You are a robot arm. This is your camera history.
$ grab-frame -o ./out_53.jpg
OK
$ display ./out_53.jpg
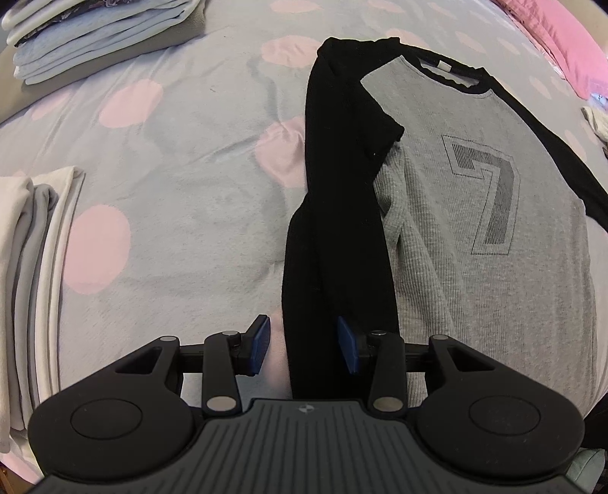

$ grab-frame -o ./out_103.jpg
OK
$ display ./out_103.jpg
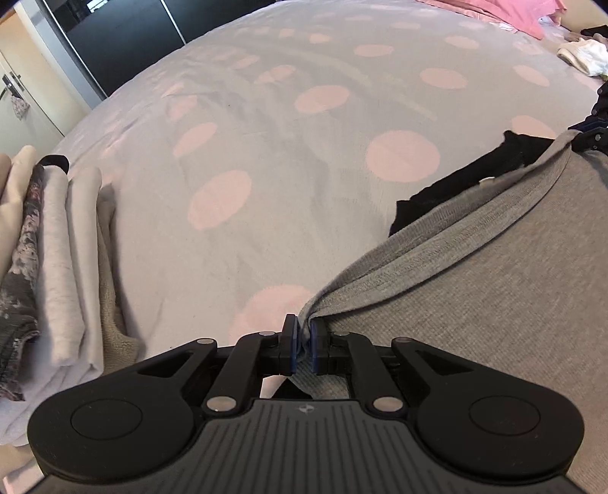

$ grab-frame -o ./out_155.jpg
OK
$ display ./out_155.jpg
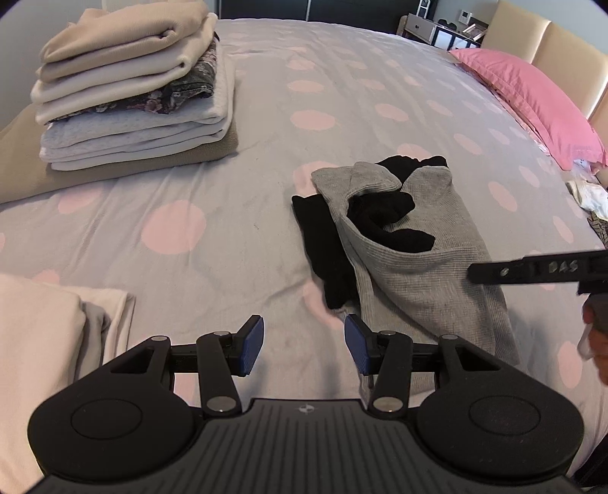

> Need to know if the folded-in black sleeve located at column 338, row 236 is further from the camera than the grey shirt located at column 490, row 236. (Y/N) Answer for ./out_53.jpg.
N
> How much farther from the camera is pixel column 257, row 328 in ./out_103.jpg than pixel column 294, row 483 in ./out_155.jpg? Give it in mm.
145
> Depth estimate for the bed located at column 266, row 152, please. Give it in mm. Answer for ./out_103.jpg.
279
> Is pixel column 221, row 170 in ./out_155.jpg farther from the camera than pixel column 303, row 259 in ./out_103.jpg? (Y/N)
Y
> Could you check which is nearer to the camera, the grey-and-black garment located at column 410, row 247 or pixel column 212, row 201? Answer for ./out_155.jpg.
grey-and-black garment located at column 410, row 247
